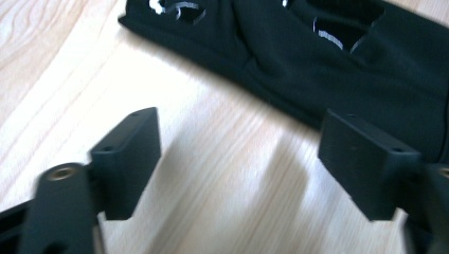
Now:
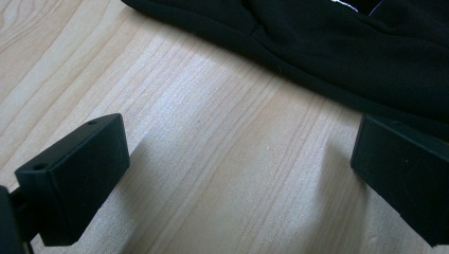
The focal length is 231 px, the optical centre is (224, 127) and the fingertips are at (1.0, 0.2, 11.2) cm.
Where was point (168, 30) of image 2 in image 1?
[166, 51]
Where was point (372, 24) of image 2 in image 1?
[353, 61]
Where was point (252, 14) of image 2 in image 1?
[245, 45]
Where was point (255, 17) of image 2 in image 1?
[248, 49]
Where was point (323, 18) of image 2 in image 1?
[310, 52]
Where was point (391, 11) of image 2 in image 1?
[372, 48]
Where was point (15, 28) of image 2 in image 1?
[11, 44]
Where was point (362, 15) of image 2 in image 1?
[345, 51]
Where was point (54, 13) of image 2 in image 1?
[51, 29]
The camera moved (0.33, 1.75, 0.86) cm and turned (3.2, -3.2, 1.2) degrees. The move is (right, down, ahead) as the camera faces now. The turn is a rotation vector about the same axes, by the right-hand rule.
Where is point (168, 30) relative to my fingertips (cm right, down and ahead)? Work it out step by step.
Match in image 1: (166, 51)
Lens distortion: small
Without the rotation = (166, 51) rotated by (-3.2, 3.2, -1.2) degrees = (179, 67)
Parallax in y = 67 - 30 = 37 px
Pixels from centre = 67 - 127 = -60 px
Depth = (focal length × move down - pixels from centre × move ahead) / parallax = (231 × 1.75 - (-60) × 0.86) / 37 = (404.25 - (-51.6)) / 37 = 455.85 / 37 = 12.3 cm
Right of the camera = (x - centre x) × depth / focal length = (168 - 224) × 12.3 / 231 = -3.0 cm
Down from the camera = (y - centre y) × depth / focal length = (30 - 127) × 12.3 / 231 = -5.2 cm
Offset = (right, down, depth) - fingertips = (-3.0, -5.2, 12.3) - (1.0, 0.2, 11.2) = (-4.0, -5.4, 1.1) cm
Between the fingers? no
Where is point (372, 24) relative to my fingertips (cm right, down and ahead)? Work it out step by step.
Match in image 1: (353, 61)
Lens distortion: small
Without the rotation = (353, 61) rotated by (-3.2, 3.2, -1.2) degrees = (367, 70)
Parallax in y = 70 - 24 = 46 px
Pixels from centre = 70 - 127 = -57 px
Depth = (focal length × move down - pixels from centre × move ahead) / parallax = (231 × 1.75 - (-57) × 0.86) / 46 = (404.25 - (-49.02)) / 46 = 453.27 / 46 = 9.9 cm
Right of the camera = (x - centre x) × depth / focal length = (372 - 224) × 9.9 / 231 = 6.3 cm
Down from the camera = (y - centre y) × depth / focal length = (24 - 127) × 9.9 / 231 = -4.4 cm
Offset = (right, down, depth) - fingertips = (6.3, -4.4, 9.9) - (1.0, 0.2, 11.2) = (5.3, -4.6, -1.3) cm
Between the fingers? no
